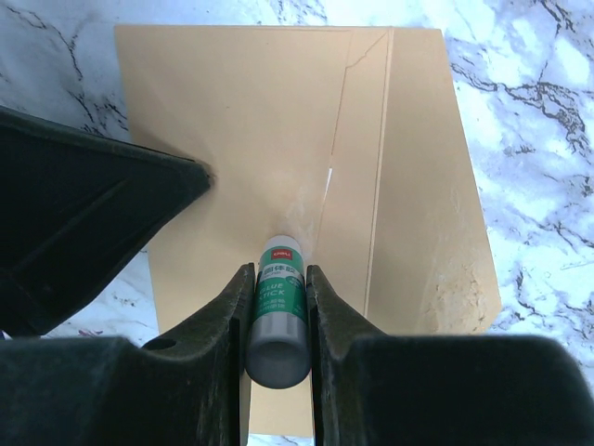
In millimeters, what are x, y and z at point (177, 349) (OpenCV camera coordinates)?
(-23, 23, 67)

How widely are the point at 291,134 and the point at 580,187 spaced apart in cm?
12.9

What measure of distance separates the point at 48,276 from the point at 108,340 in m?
0.10

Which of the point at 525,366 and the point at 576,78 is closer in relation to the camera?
the point at 525,366

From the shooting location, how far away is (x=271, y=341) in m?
0.10

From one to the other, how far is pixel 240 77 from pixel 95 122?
0.226 feet

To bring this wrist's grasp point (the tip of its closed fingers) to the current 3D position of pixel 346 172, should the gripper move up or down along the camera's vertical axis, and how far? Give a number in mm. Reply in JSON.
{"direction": "up", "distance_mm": 43}

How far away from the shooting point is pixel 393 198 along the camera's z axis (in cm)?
16.4

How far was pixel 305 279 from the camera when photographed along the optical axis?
13.0 centimetres

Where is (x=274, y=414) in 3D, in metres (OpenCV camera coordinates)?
(-0.015, 0.113, 0.217)

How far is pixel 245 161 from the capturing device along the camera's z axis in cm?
16.1

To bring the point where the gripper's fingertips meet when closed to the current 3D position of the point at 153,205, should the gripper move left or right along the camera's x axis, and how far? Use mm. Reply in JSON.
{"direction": "left", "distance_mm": 51}

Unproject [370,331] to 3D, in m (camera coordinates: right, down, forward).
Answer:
(0.016, 0.024, 0.081)

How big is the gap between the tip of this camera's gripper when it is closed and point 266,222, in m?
0.03

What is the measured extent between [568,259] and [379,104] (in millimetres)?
118

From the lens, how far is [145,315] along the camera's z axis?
0.20 m

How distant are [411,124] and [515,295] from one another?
102 millimetres

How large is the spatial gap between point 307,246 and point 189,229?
2.25 inches

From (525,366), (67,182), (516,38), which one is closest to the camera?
(525,366)

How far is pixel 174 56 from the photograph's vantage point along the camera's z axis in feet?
0.48

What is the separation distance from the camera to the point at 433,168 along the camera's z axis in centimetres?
15.9

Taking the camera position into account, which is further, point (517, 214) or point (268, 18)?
point (517, 214)

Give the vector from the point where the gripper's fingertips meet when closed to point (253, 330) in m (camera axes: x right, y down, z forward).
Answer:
(-0.007, 0.010, -0.047)

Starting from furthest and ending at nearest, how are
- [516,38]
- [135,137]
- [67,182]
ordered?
[135,137] > [516,38] > [67,182]

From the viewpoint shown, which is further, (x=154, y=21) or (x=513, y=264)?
(x=513, y=264)

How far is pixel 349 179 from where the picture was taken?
0.16 meters

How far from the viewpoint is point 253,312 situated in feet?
0.36
